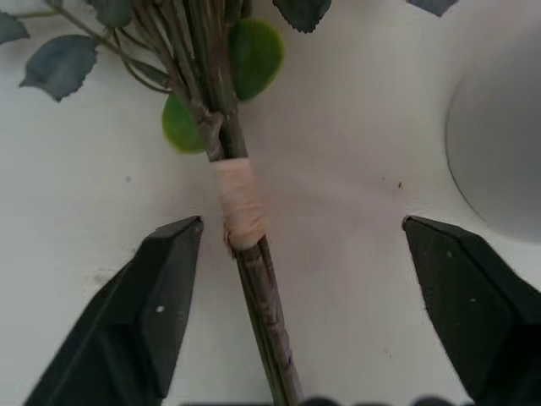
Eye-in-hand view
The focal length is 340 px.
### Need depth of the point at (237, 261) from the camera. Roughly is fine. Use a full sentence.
From where the picture was taken, the point at (237, 261) is about 10 centimetres away.

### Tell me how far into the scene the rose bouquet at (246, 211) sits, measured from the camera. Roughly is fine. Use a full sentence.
The camera is separated from the rose bouquet at (246, 211) by 10 centimetres.

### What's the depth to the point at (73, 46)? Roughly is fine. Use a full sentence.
Relative to the camera, the point at (73, 46) sits at a depth of 11 centimetres.

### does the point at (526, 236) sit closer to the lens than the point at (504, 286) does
no

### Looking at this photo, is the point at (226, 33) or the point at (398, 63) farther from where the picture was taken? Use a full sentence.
Depth comparison of the point at (226, 33) and the point at (398, 63): the farther is the point at (398, 63).

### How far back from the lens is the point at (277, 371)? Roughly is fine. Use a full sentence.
The camera depth at the point at (277, 371) is 10 centimetres.

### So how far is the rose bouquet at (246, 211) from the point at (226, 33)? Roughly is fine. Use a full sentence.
From the rose bouquet at (246, 211) to the point at (226, 33) it is 5 centimetres.

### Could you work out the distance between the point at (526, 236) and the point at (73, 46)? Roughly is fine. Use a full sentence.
In the real scene, the point at (526, 236) and the point at (73, 46) are separated by 18 centimetres, point to point.

